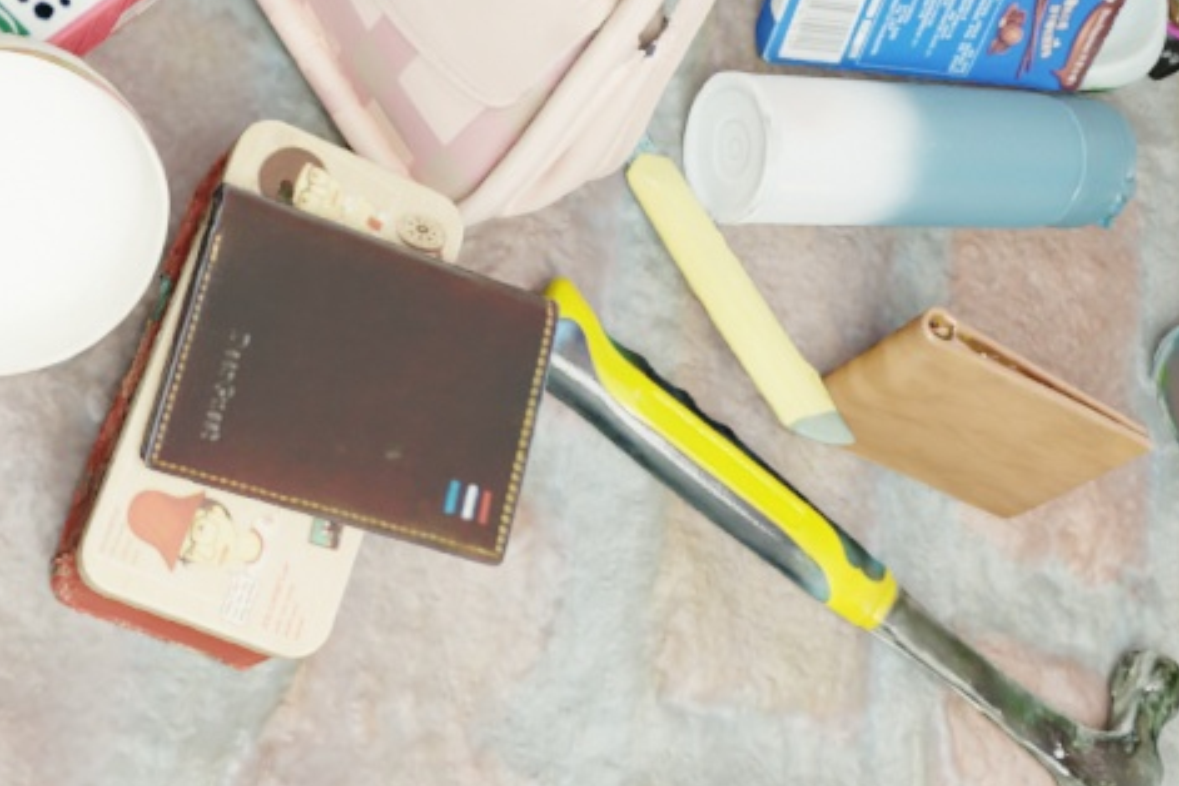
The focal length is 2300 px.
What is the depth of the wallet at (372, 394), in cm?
74.5
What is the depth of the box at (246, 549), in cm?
77.6
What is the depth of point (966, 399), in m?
0.918
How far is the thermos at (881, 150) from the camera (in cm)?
100.8
